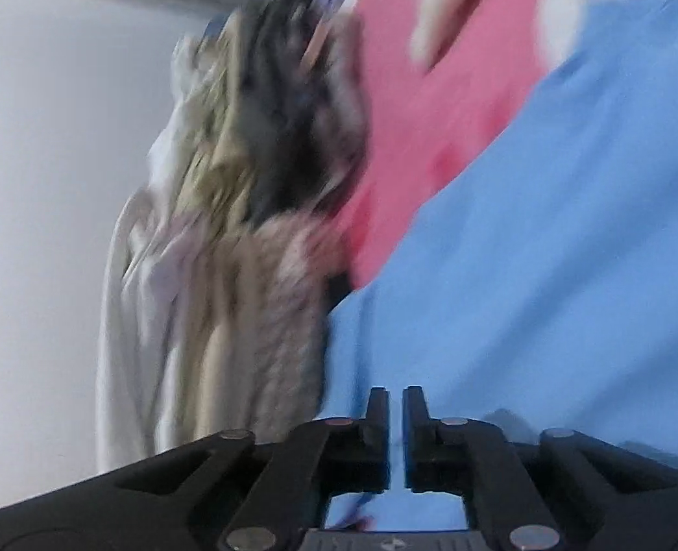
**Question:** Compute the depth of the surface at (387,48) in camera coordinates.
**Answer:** 38.3cm

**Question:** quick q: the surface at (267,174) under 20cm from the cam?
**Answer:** no

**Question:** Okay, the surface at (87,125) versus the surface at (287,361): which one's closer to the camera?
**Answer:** the surface at (287,361)

